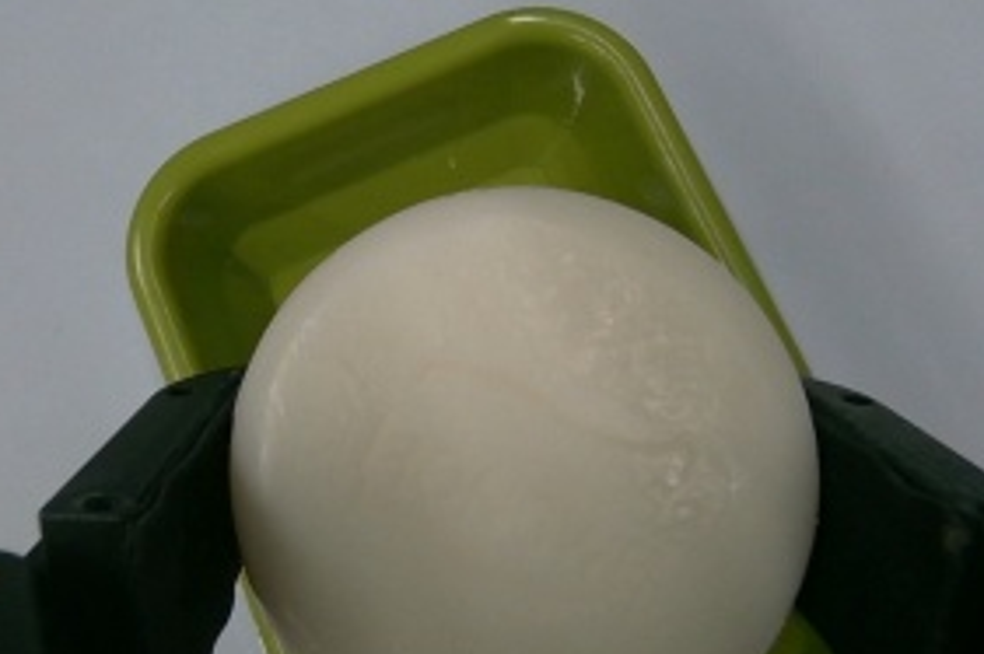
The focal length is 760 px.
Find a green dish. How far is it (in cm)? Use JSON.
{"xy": [520, 103], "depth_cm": 13.9}
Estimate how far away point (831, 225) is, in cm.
15.4
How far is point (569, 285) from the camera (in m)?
0.075
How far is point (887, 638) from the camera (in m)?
0.073
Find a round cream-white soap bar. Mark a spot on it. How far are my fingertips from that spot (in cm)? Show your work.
Where the fingertips would meet: at (489, 404), depth ≈ 11.2 cm
Round cream-white soap bar: at (527, 456), depth ≈ 7.3 cm
Forward = object depth − fingertip depth = 7.3 − 11.2 = -3.9 cm
Right of the fingertips ≈ 0.0 cm
Down from the fingertips ≈ 0.3 cm
Straight-line distance = √(forward² + right² + down²) = √((-3.9)² + 0.0² + 0.3²) = 3.9 cm
